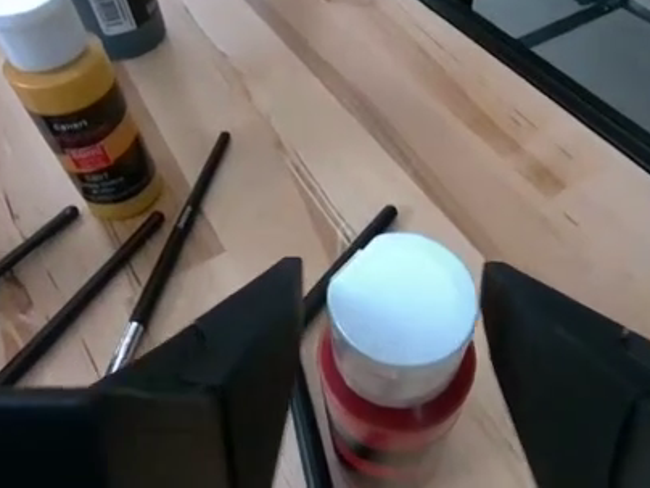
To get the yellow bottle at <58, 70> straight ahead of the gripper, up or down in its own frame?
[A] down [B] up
B
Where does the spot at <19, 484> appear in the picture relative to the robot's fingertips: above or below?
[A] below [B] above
A
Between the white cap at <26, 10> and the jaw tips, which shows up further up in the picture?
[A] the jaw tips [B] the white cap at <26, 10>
B
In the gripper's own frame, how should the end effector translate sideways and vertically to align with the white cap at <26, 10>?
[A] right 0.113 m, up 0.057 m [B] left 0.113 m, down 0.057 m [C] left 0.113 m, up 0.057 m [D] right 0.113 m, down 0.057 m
C
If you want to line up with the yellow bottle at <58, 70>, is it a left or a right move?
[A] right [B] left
B
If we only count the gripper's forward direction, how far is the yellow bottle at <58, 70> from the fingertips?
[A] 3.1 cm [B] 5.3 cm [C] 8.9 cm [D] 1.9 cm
C
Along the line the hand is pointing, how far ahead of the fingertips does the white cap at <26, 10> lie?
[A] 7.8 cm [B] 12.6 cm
A
